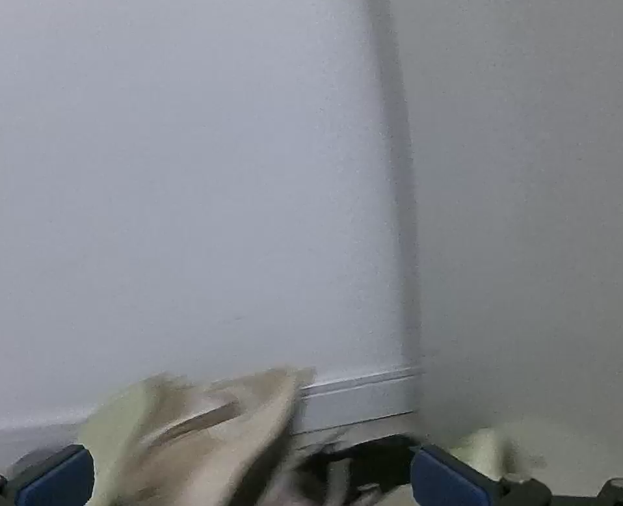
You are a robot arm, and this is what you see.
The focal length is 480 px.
Give me the range from the camera to the spot at pixel (372, 106). Use meters. Format: JSON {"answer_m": 0.551}
Give me the range from the camera to the spot at pixel (269, 190). Use meters. Format: JSON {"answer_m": 0.543}
Give me the range from the camera to the spot at pixel (429, 302). Use meters. Format: JSON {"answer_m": 0.511}
